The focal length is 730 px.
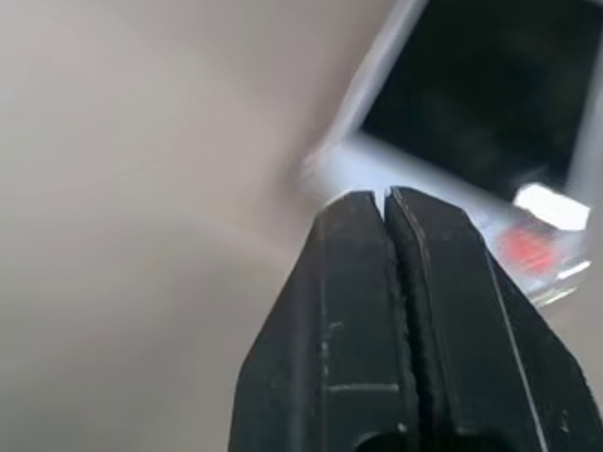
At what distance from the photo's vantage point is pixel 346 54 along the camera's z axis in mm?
183

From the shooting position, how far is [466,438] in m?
0.058

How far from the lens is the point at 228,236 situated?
0.479 feet

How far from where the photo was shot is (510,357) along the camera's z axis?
0.063m

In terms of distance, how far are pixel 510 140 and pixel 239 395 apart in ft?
0.431

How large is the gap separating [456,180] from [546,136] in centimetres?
3.2

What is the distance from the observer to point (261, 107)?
0.169 metres

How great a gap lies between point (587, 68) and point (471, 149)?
54 mm

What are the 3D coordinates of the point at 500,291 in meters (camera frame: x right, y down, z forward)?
(0.019, 0.006, 0.069)

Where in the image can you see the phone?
[489, 83]

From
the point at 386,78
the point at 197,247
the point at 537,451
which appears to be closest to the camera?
the point at 537,451

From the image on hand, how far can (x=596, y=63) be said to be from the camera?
20.1cm

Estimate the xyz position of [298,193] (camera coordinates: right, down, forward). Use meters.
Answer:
(0.000, -0.007, 0.157)

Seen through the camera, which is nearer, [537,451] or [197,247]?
[537,451]

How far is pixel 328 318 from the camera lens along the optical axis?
0.067 meters

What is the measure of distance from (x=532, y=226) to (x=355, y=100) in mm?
51

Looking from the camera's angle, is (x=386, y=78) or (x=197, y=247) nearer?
(x=197, y=247)

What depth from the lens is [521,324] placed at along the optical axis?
0.066 meters
